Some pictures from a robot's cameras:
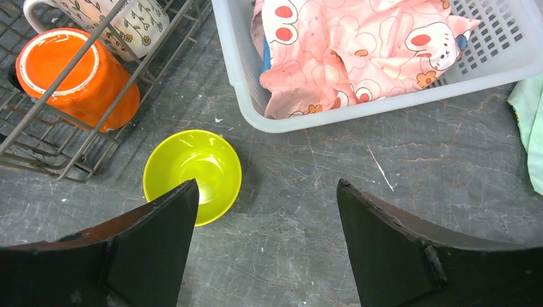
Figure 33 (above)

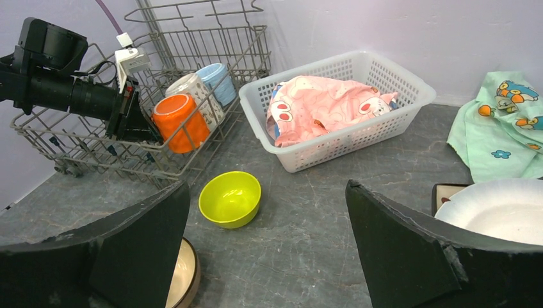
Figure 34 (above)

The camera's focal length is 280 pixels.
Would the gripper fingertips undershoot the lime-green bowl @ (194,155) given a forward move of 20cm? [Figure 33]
No.
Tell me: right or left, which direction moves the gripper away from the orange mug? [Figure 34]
Right.
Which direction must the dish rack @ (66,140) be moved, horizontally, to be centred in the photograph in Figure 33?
Right.
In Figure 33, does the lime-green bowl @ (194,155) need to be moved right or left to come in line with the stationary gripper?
Right.
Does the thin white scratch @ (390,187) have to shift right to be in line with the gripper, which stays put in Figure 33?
No.
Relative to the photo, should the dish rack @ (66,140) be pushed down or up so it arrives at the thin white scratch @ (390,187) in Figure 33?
Down.
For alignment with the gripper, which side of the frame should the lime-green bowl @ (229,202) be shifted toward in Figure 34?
Right.
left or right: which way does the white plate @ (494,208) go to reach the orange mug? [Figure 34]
Left.
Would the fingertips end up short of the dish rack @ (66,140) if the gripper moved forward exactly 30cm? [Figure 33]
No.
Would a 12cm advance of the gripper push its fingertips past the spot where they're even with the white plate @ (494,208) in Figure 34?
Yes.
